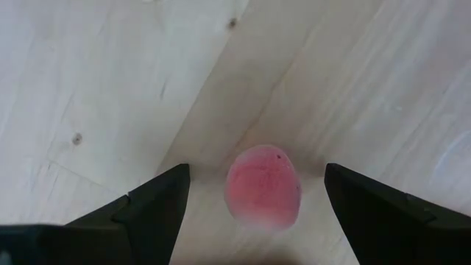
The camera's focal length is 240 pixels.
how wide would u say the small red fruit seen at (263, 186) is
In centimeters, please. ~2.9 centimeters
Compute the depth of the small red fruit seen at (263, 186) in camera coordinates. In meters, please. ~0.088 meters
